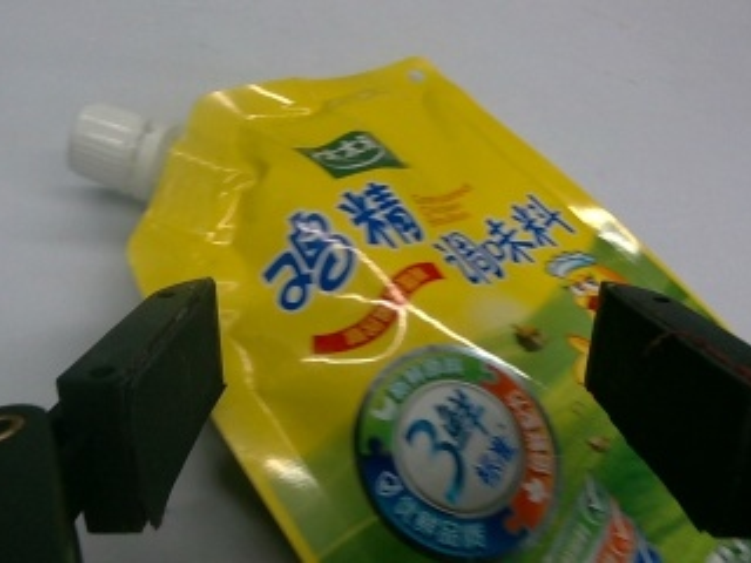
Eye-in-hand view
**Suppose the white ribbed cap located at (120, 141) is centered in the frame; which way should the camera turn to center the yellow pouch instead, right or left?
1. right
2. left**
1

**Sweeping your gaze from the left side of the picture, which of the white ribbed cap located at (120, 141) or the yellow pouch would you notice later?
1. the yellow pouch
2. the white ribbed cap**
1

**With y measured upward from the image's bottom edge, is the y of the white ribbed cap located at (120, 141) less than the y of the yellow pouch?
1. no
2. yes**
1

